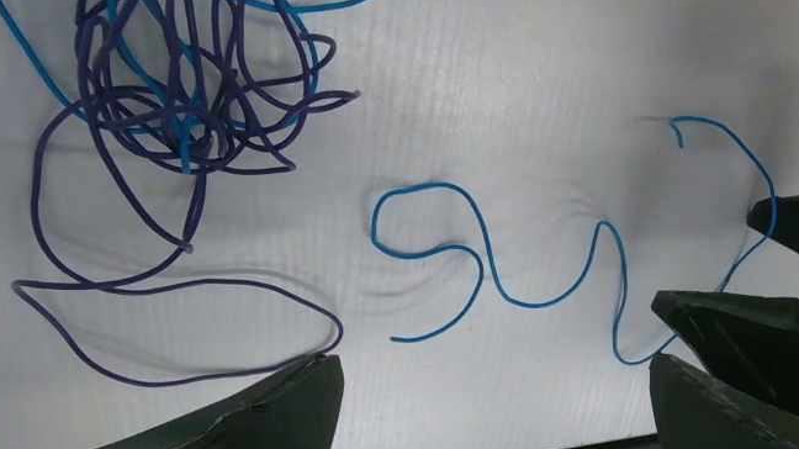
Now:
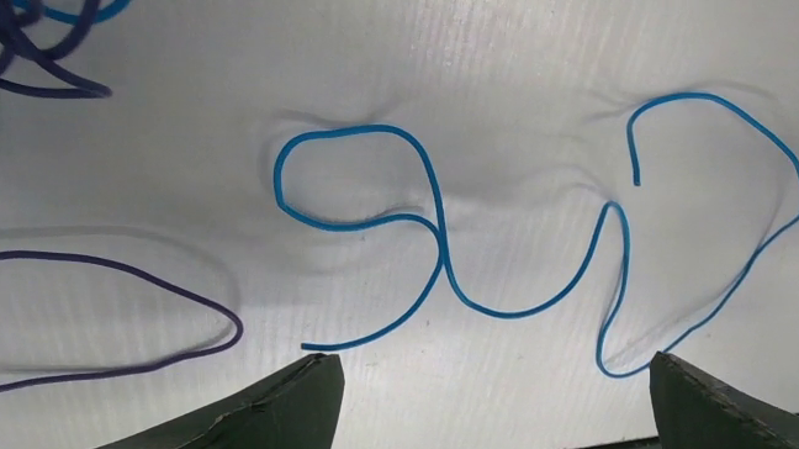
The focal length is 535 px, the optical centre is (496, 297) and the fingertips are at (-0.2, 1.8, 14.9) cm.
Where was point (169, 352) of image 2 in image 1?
[291, 354]
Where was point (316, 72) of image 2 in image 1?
[398, 151]
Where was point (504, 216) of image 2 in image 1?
[524, 241]
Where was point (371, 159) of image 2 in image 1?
[432, 208]
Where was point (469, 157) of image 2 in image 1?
[497, 201]
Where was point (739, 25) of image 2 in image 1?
[681, 91]
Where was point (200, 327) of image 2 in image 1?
[313, 335]
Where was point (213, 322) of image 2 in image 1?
[324, 330]
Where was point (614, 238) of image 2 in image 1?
[611, 250]
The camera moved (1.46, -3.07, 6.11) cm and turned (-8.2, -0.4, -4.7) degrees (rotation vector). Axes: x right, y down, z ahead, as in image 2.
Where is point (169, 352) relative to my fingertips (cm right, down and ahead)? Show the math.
In image 1: (291, 354)
Lens distortion: small
Corrected for the turn = (291, 354) rotated by (8.2, 0.4, 4.7) degrees = (295, 261)
Parallax in x = 295 - 169 = 126 px
Pixels from centre = 295 - 496 = -201 px
Depth = (focal length * move right - pixels from centre * move ahead) / parallax = (535 * 1.46 - (-201) * 6.11) / 126 = (781.1 - (-1228.11)) / 126 = 2009.21 / 126 = 15.9 cm
Right of the camera = (x - centre x) * depth / focal length = (169 - 496) * 15.9 / 535 = -9.7 cm
Down from the camera = (y - centre y) * depth / focal length = (352 - 297) * 15.9 / 535 = 1.6 cm
Offset = (right, down, depth) - fingertips = (-9.7, 1.6, 15.9) - (-0.2, 1.8, 14.9) = (-9.5, -0.2, 1.0) cm
Is that point where the fingertips would close? no
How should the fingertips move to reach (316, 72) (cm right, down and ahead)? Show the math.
In image 1: (398, 151)
Lens distortion: small
Corrected for the turn = (398, 151) rotated by (8.2, 0.4, 4.7) degrees = (413, 57)
Parallax in x = 413 - 316 = 97 px
Pixels from centre = 413 - 496 = -83 px
Depth = (focal length * move right - pixels from centre * move ahead) / parallax = (535 * 1.46 - (-83) * 6.11) / 97 = (781.1 - (-507.13)) / 97 = 1288.23 / 97 = 13.3 cm
Right of the camera = (x - centre x) * depth / focal length = (316 - 496) * 13.3 / 535 = -4.5 cm
Down from the camera = (y - centre y) * depth / focal length = (72 - 297) * 13.3 / 535 = -5.6 cm
Offset = (right, down, depth) - fingertips = (-4.5, -5.6, 13.3) - (-0.2, 1.8, 14.9) = (-4.3, -7.4, -1.6) cm
Is that point where the fingertips would close? no
